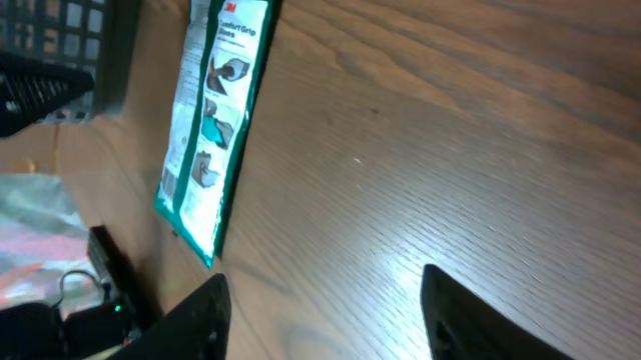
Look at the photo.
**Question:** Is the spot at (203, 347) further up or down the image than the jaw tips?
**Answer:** Down.

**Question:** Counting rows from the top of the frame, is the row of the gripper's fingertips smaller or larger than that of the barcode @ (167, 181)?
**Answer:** Larger.

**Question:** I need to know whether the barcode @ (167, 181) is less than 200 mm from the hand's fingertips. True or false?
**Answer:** False.

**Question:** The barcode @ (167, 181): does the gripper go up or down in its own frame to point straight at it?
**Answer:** Down.

